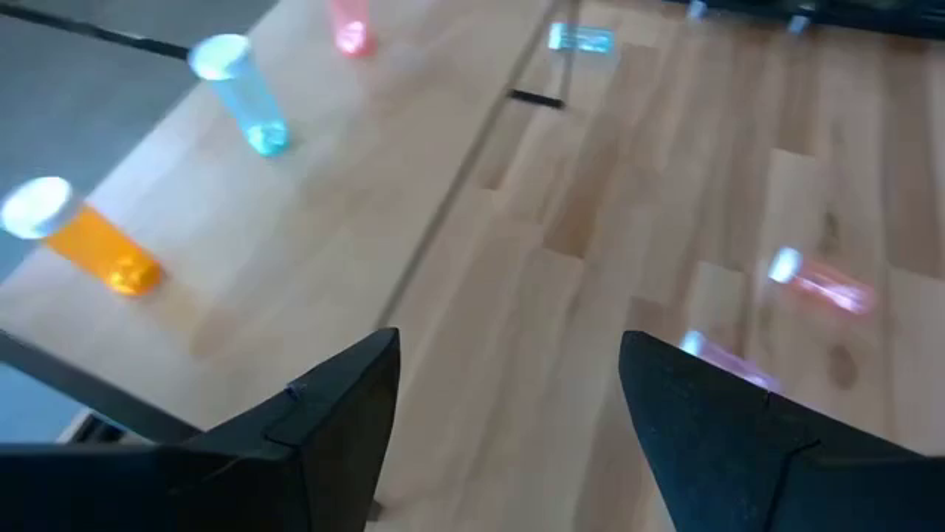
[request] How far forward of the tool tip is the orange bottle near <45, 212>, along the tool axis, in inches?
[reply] About 3.4 inches, forward only.
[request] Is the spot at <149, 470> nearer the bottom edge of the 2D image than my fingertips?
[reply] Yes.
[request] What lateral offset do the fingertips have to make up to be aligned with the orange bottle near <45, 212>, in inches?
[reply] I'd say 7.1 inches to the left.
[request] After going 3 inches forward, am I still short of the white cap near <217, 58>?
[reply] Yes
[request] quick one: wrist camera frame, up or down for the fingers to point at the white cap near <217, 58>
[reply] The gripper should go up.
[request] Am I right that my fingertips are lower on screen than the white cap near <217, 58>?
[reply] Yes.
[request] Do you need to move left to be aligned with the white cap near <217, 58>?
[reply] Yes
